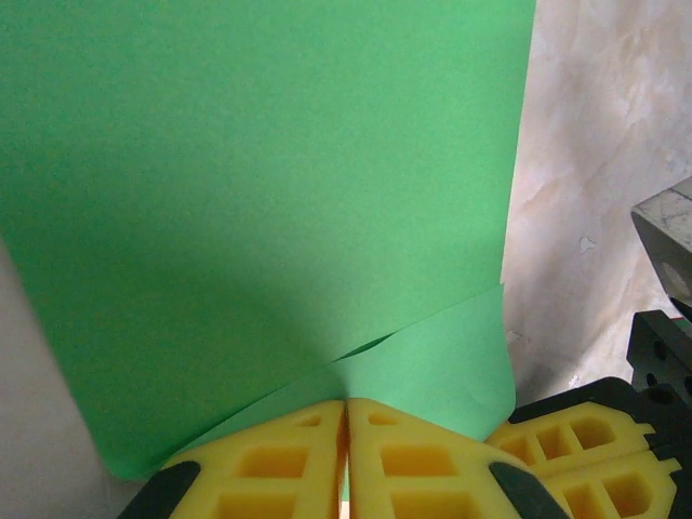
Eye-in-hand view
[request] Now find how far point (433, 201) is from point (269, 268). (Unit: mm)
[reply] ~43 mm
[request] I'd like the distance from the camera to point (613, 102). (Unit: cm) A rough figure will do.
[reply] ~14 cm
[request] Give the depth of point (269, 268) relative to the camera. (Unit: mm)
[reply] ~73 mm
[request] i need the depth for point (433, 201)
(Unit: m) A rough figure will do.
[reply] ~0.10 m
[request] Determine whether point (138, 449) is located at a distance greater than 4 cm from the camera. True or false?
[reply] True
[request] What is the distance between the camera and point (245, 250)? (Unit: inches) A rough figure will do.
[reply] ~3 in
